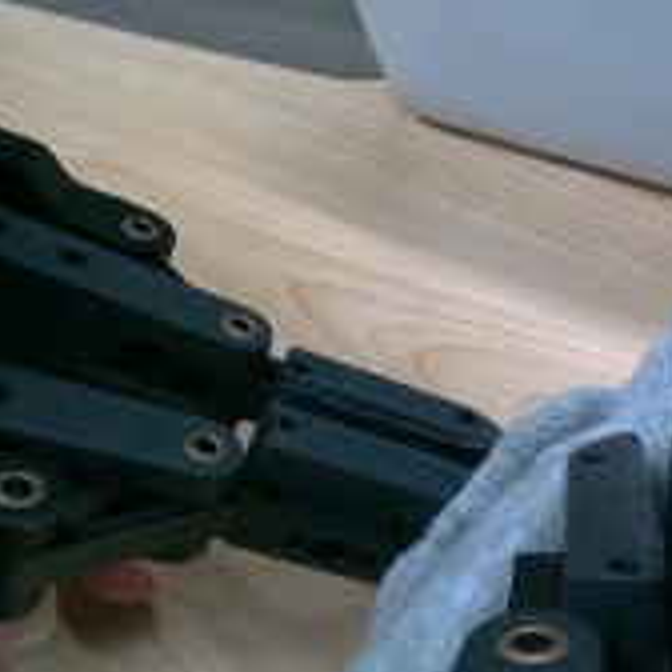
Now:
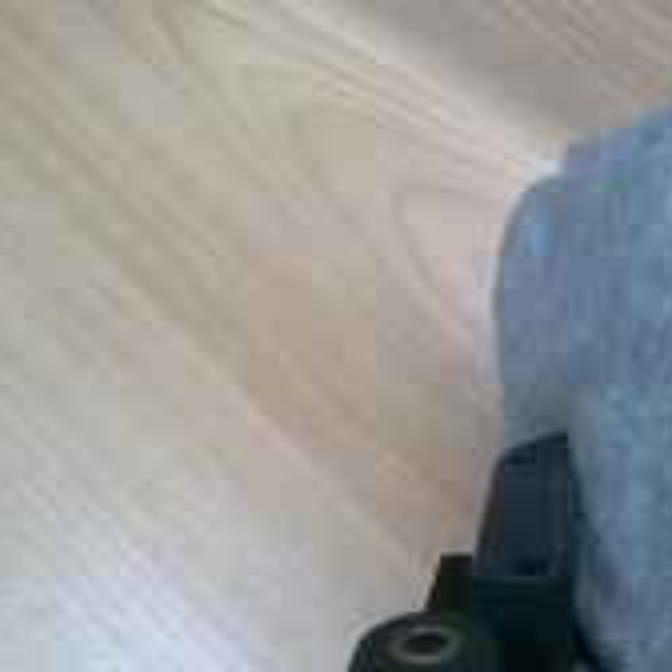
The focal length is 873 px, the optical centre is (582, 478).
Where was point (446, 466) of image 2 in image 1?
hidden
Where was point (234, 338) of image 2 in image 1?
hidden
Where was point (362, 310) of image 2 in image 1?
hidden
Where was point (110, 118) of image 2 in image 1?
hidden
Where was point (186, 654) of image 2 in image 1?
out of view
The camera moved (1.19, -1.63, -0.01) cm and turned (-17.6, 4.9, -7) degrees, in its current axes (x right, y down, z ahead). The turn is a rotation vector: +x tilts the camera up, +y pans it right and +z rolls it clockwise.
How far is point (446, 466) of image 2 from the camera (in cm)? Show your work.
Same point in image 1: hidden, so can't triangulate
Estimated depth ≈ 14.2 cm
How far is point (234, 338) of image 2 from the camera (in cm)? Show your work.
Same point in image 1: hidden, so can't triangulate
Estimated depth ≈ 15.1 cm
